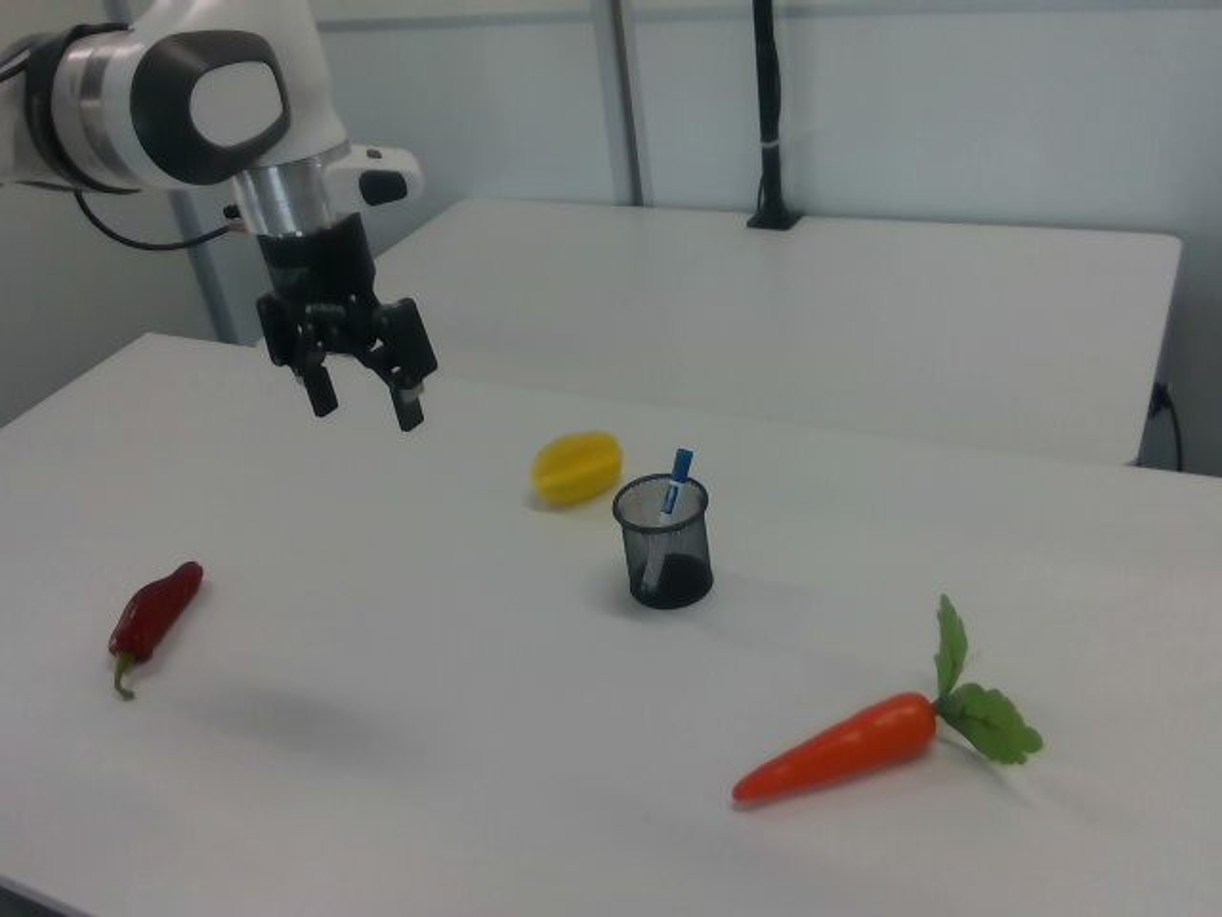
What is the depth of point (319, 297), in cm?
83.0
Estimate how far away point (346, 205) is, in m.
0.806
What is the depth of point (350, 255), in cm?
83.1
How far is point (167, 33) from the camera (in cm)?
68.8
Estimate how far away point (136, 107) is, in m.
0.672
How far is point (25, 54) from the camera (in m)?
0.733
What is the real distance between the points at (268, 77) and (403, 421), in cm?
26.9
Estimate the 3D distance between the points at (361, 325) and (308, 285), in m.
0.049
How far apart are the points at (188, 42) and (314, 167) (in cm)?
12.0
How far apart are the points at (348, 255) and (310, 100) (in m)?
0.109
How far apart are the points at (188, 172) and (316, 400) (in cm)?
26.0
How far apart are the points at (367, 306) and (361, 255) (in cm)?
3.8
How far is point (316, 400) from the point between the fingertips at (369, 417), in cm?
4.7
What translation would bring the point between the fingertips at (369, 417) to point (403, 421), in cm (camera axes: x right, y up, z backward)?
3.4, -0.4, 3.8
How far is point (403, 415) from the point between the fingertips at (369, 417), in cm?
5.2
